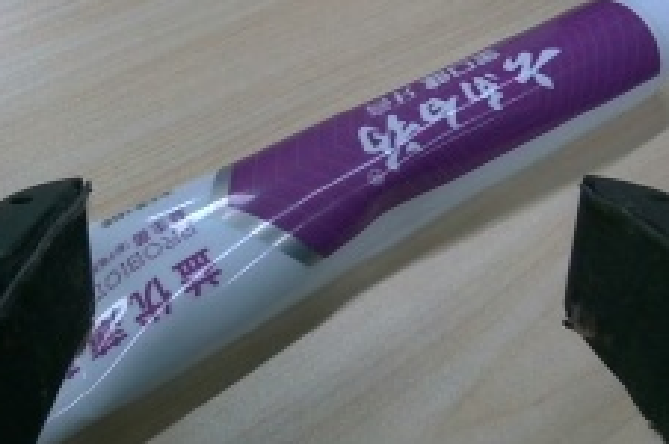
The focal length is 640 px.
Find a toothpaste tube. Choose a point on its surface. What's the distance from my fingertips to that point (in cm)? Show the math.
Where the fingertips would meet: pixel (336, 208), depth ≈ 11.4 cm
Toothpaste tube: pixel (223, 250), depth ≈ 12.5 cm
Ahead = object depth - fingertip depth = 12.5 - 11.4 = 1.1 cm
Right of the fingertips ≈ -2.1 cm
Down from the fingertips ≈ 0.9 cm
Total distance = sqrt(ahead^2 + right^2 + down^2) = sqrt(1.1^2 + (-2.1)^2 + 0.9^2) = 2.5 cm
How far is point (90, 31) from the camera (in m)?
0.19
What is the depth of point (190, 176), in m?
0.16
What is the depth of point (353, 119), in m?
0.14
